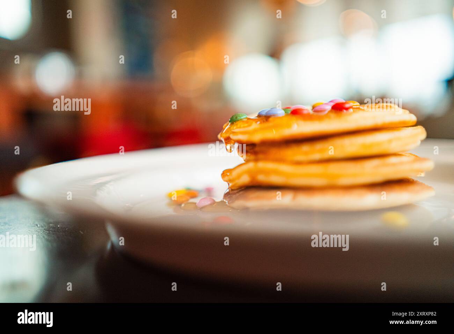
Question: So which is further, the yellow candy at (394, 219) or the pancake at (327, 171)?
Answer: the pancake

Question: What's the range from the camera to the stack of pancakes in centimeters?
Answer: 24.4 cm

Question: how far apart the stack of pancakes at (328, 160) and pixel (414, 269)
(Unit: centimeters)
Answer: 8.5 cm

